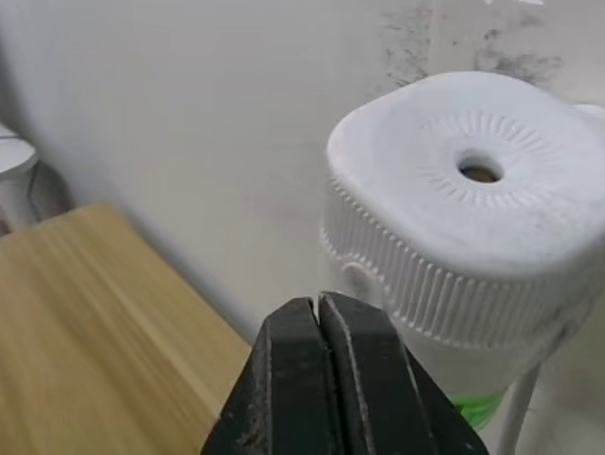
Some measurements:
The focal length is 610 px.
Find the real distance, not the image one, between pixel column 65, row 351 and pixel column 245, row 381. (in centimetres) Answer in JSON.
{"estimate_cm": 42.9}
please estimate depth for pixel column 292, row 362
(in centimetres) Answer in JSON.
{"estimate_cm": 7.4}
in the picture how much farther away pixel column 453, row 184 is than pixel column 245, row 381
(in centimetres) Answer in JSON.
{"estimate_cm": 3.9}
Depth to pixel column 314, row 70, please. (in centimetres) Answer in JSON.
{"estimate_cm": 26.2}
